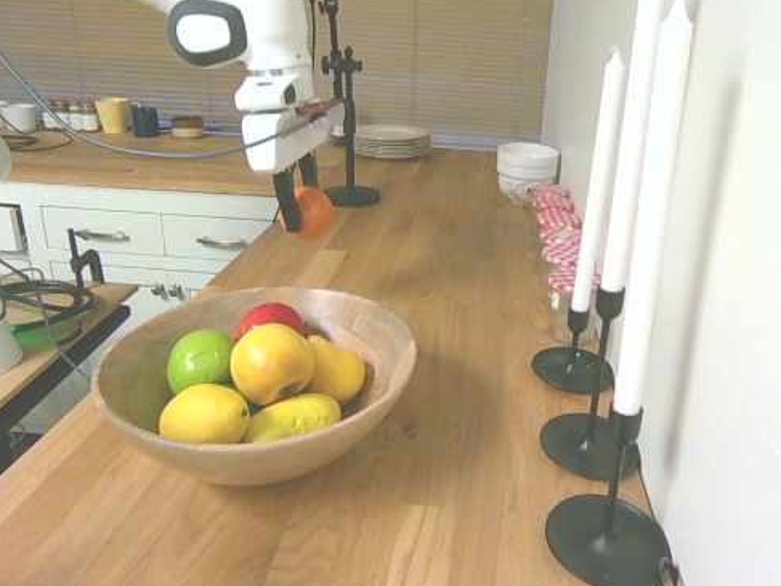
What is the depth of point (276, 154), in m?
0.787
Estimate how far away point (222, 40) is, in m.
0.786
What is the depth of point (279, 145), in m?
0.802
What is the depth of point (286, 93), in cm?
78.8
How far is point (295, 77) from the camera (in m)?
0.810
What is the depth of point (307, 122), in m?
0.890
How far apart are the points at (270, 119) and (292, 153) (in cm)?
7.3
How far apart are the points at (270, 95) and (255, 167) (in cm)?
9.2
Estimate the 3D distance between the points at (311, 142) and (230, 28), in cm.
19.2
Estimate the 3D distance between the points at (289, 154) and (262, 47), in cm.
13.9
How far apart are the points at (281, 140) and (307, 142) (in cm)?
8.3
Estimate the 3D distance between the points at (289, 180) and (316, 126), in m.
0.118
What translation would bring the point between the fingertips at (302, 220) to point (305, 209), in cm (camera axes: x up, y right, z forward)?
1.7, -0.2, 2.8
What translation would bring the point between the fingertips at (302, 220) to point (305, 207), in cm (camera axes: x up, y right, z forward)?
1.9, -0.1, 2.7
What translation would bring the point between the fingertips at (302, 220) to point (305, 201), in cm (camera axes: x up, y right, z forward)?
2.9, -0.1, 2.4
